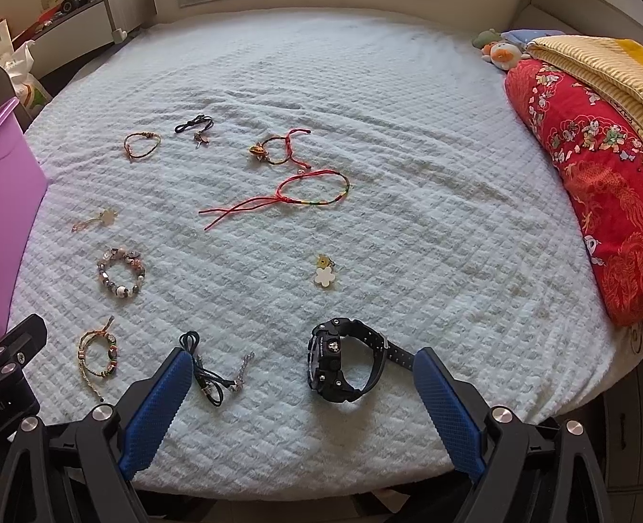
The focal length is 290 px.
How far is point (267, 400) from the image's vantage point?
226 millimetres

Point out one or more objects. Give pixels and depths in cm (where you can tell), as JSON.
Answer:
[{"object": "quilted bed", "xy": [397, 121], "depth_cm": 43.8}, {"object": "black watch", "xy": [340, 364]}]

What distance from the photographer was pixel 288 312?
0.870 ft

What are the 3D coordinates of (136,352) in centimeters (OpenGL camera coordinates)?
(-17.8, -8.6, -23.2)

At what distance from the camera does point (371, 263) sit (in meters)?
0.300

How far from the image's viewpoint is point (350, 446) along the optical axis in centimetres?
21.2

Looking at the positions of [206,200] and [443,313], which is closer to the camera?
[443,313]

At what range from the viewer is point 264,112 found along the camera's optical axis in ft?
1.378

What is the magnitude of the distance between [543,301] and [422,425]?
8.93 inches

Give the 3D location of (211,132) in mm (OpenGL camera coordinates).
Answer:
(-164, 200, -395)

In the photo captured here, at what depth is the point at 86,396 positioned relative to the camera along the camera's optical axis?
0.199 metres

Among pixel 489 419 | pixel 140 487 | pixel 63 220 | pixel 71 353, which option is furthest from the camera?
pixel 63 220

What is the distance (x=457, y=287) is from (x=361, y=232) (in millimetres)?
122

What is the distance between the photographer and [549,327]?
27.4 centimetres

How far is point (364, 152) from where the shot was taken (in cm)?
39.0

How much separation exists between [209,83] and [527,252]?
624 millimetres

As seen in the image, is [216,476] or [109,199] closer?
[216,476]

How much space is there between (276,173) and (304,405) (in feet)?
0.885
